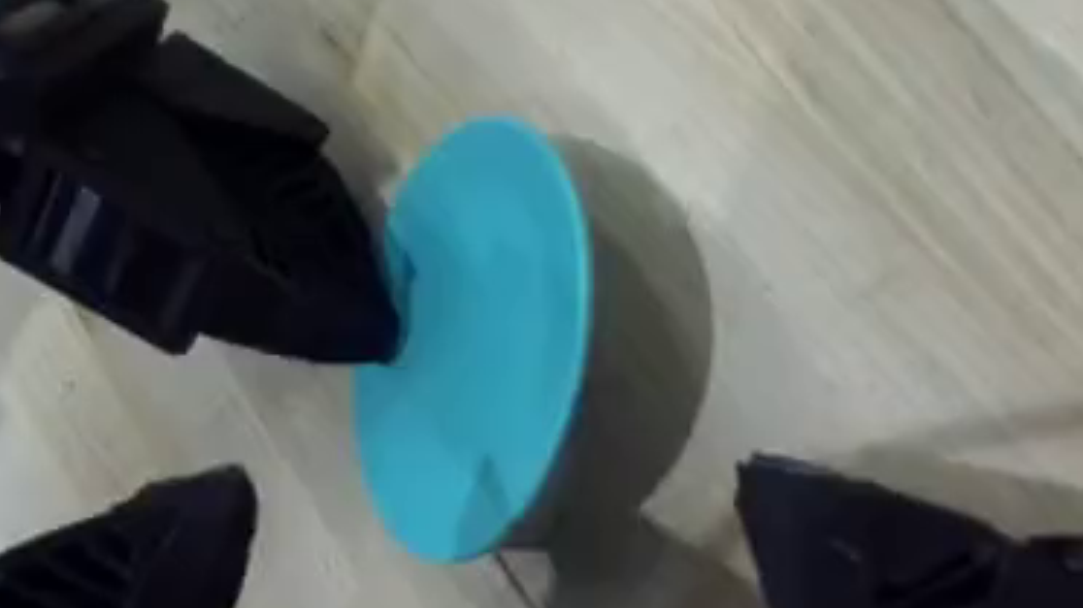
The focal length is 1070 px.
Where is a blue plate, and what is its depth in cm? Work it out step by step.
Location: (467, 408)
Edges: (431, 559), (522, 124)
Span in the image = √((522 − 431)² + (559 − 124)²) = 444 px
Actual span ≈ 11.4 cm
Distance from the camera = focal length × actual span ÷ span in the image = 1070 × 11.4 ÷ 444 = 27.5 cm
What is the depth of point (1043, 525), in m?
0.229
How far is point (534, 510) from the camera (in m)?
0.265
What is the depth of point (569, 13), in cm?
29.0
